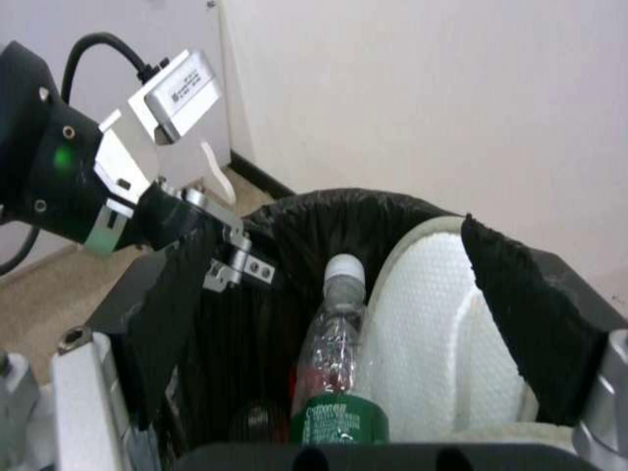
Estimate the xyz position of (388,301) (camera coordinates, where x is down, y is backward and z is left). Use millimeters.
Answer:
(38, -243, -55)

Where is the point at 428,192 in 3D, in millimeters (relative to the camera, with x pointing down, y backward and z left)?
(-63, -631, -221)

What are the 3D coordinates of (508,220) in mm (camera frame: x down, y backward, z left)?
(-19, -552, -333)

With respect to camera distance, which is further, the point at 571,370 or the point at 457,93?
the point at 457,93

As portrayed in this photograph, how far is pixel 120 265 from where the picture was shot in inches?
29.18

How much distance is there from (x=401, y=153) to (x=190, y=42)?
1.937ft

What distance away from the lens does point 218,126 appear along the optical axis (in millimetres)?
973

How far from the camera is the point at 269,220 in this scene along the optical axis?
0.789 ft

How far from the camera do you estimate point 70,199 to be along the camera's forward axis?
15.3cm

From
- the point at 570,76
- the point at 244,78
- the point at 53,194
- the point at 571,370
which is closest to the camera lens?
the point at 571,370

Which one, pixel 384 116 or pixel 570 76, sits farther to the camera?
pixel 384 116

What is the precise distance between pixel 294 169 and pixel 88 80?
482 millimetres

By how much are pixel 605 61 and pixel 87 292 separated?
94.8cm

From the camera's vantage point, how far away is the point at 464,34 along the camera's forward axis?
0.51 m

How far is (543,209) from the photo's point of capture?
512 millimetres

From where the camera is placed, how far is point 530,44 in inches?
17.98

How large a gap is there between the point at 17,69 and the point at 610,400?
0.709 feet

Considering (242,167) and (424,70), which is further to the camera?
(242,167)

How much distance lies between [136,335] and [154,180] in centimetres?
11.6

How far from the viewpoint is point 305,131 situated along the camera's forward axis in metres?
0.80

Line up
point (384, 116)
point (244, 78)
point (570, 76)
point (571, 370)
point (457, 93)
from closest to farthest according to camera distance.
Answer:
point (571, 370)
point (570, 76)
point (457, 93)
point (384, 116)
point (244, 78)

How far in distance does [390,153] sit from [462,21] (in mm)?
218

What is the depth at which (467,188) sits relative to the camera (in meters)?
0.58
